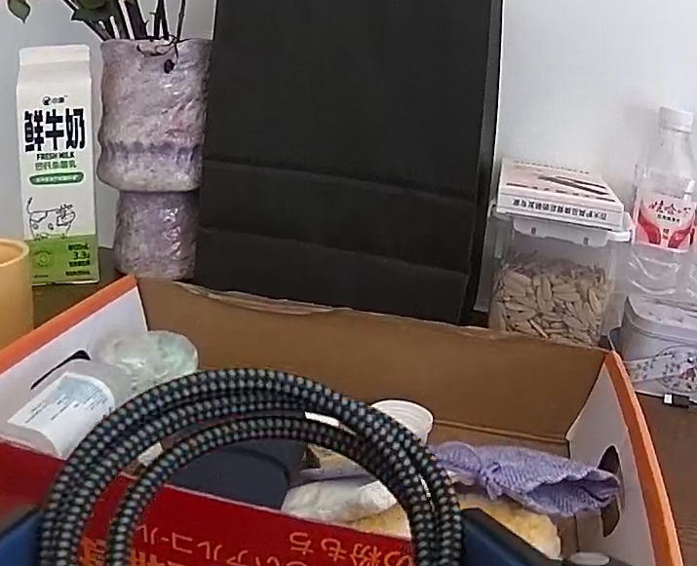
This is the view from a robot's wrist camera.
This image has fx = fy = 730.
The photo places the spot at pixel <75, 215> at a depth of 26 in.
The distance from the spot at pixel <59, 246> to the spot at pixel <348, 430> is 23 in.
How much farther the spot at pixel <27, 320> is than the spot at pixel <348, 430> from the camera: 15 in.
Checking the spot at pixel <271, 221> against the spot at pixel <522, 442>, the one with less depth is the spot at pixel <522, 442>.
